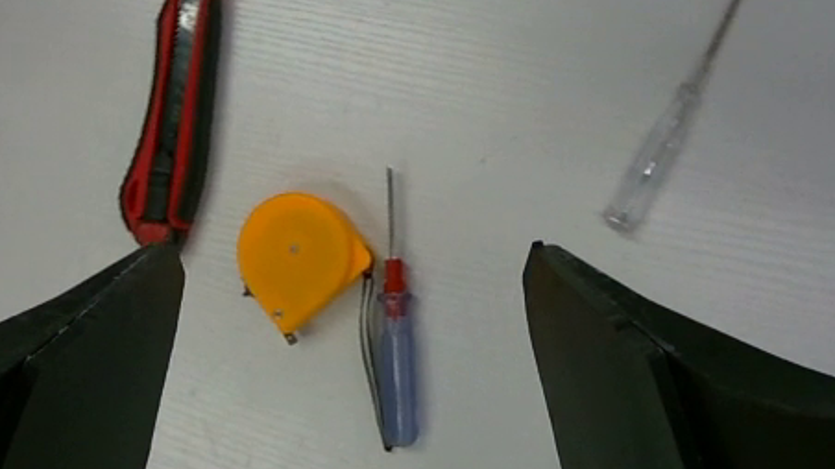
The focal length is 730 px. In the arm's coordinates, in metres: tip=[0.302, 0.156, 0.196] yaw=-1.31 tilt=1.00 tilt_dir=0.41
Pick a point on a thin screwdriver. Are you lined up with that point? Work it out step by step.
Thin screwdriver: at (647, 170)
Where the gripper would land if lowered straight down: (456, 253)
Offset right in the picture: about 0.085 m
Offset up in the picture: about 0.035 m
Picture right, in the arm's axes = (cos(yaw), sin(yaw)) = (cos(-1.31), sin(-1.31)) = (0.258, -0.966)
Picture up, in the arm's axes = (-sin(yaw), cos(yaw)) = (0.966, 0.258)
Move = offset right * picture right + offset up * picture up = 0.085 * (0.258, -0.966) + 0.035 * (0.966, 0.258) = (0.056, -0.073) m
Target = tip + move = (0.302, 0.156) + (0.056, -0.073) = (0.358, 0.083) m
Length of the move = sqrt(0.056^2 + (-0.073)^2) = 0.092 m
Lined up (within 0.02 m)? 0.092 >= 0.02, so no
